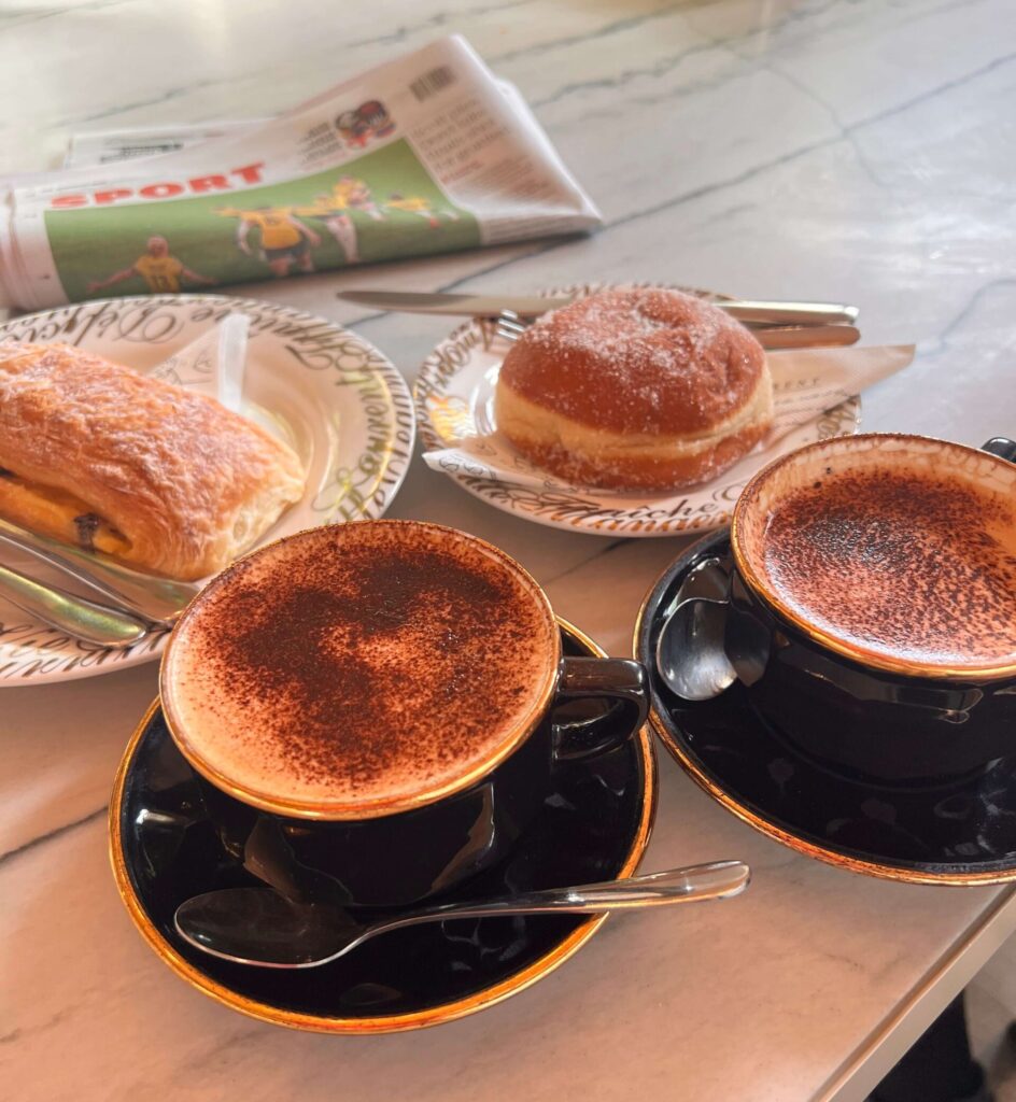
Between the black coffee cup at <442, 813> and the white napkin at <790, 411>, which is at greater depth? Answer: the white napkin
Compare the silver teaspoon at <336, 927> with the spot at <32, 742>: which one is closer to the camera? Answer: the silver teaspoon at <336, 927>
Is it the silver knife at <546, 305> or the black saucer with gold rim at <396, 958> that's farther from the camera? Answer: the silver knife
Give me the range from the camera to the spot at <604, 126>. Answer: about 0.877 m
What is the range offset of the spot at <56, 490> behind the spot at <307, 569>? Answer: about 0.119 m
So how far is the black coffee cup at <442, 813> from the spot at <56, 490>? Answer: about 0.240 m
